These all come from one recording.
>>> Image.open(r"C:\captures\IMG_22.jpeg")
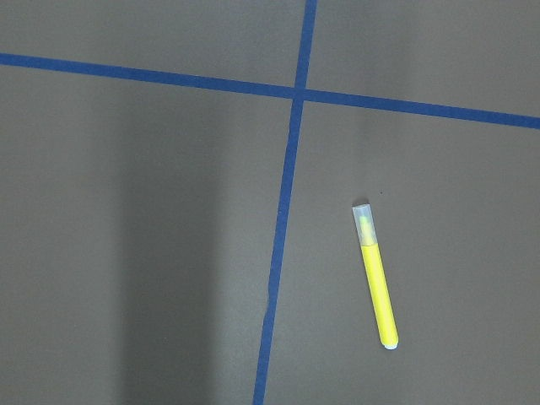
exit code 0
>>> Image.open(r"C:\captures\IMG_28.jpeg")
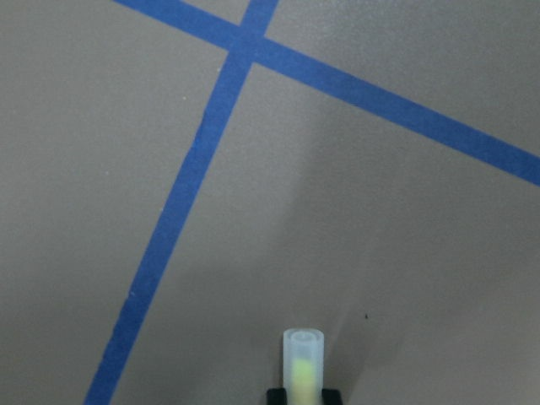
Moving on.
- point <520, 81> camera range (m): 0.15
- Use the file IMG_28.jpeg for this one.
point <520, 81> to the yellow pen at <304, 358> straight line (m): 0.14
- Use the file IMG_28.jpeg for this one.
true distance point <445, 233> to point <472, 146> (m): 0.04
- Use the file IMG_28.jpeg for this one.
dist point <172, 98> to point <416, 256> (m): 0.12
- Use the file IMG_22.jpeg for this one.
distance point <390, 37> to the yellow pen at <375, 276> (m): 0.20
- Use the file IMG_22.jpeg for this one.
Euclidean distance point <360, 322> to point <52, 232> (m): 0.29
